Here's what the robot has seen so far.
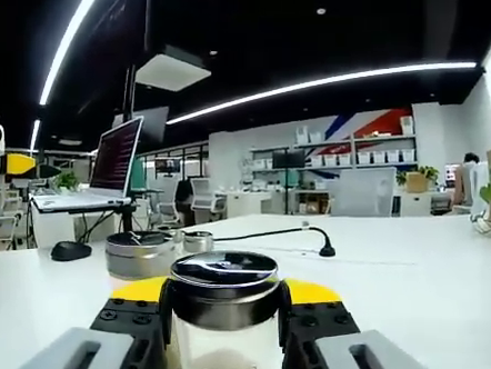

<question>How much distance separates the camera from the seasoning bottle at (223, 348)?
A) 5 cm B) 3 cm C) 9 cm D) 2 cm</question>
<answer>C</answer>
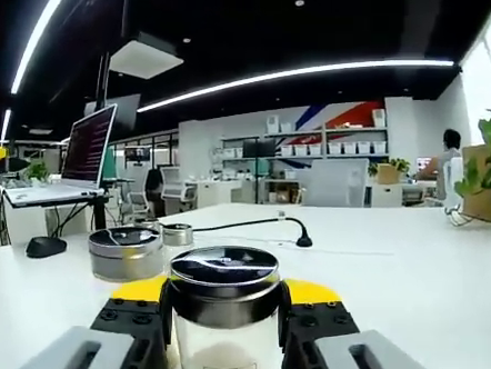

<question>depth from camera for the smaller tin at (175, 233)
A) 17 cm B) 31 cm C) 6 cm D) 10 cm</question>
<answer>B</answer>
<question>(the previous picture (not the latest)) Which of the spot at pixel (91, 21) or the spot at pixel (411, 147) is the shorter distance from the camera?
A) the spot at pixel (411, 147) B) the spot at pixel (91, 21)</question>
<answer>B</answer>
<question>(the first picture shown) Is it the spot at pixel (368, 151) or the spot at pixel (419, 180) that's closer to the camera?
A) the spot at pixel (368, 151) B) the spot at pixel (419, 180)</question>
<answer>B</answer>
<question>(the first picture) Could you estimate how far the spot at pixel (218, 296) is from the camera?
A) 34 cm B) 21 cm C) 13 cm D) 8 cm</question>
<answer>D</answer>
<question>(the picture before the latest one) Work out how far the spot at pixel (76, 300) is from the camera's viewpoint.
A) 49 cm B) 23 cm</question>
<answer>B</answer>
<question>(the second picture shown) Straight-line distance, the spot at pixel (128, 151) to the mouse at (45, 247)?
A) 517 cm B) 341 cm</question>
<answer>A</answer>
